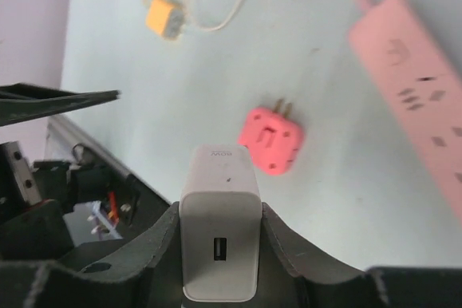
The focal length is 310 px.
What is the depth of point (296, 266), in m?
0.073
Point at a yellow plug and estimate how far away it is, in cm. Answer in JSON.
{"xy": [165, 17], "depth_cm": 39.4}
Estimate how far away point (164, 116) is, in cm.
45.3
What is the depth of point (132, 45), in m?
0.494
